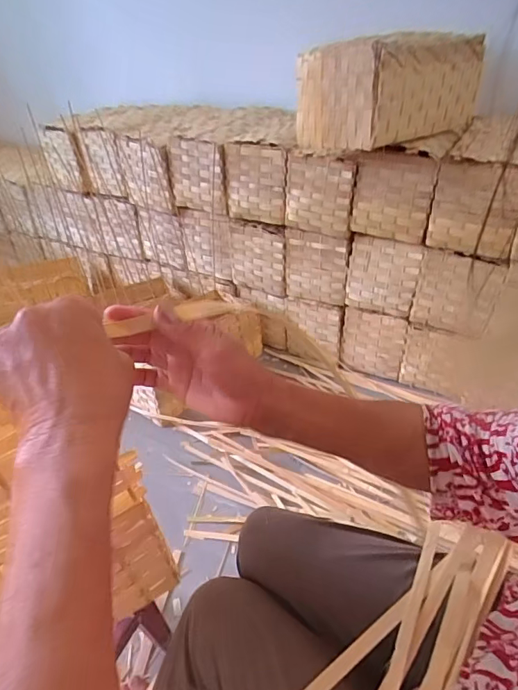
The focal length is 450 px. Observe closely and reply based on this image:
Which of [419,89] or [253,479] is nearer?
[419,89]

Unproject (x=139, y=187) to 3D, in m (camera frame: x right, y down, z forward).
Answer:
(-0.370, -0.487, 1.378)

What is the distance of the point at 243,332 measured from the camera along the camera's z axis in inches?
54.61

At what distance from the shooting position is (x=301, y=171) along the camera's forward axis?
1099 millimetres

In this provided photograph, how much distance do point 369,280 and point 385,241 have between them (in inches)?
4.65

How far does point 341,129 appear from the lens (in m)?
0.918

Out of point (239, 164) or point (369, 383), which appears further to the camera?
point (369, 383)

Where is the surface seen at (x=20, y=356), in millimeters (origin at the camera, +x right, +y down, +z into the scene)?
(-139, 7, 261)

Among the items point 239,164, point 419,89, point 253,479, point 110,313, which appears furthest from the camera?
point 239,164

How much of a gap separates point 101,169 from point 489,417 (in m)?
1.395

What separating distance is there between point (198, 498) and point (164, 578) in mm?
558

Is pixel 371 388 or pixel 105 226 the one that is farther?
pixel 105 226

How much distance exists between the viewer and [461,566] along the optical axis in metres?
0.445

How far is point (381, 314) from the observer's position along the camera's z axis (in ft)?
4.033

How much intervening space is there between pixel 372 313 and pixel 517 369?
1.267 ft

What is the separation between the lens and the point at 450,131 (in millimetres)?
1043

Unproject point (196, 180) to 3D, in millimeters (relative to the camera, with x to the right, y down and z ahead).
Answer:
(-177, -464, 1262)

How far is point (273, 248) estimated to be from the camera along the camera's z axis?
126.8cm

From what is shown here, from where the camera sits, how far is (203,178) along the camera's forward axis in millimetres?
1243

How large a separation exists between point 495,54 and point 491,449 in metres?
1.057

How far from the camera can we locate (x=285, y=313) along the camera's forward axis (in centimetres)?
137.9

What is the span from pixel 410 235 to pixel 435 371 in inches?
15.49

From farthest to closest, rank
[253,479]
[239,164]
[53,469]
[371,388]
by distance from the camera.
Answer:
[371,388] → [239,164] → [253,479] → [53,469]
